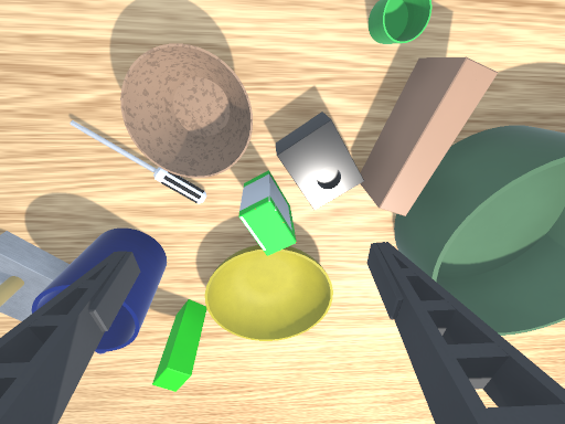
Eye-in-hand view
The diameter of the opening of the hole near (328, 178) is 2.3 centimeters.
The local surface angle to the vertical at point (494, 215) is 90 deg.
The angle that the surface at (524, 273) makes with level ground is 88 deg.
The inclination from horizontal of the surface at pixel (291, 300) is 35 deg.
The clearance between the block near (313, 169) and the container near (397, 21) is 7.0 centimeters.
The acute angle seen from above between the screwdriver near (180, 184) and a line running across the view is 37 deg.
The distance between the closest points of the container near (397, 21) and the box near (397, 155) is 2.5 centimeters.
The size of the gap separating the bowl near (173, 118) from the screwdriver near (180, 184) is 3.5 centimeters.
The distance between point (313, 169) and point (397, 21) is 13.9 centimeters.
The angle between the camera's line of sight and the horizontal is 61 deg.
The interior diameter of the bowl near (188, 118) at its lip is 9.4 centimeters.
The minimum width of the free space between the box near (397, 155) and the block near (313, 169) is 1.1 centimeters.
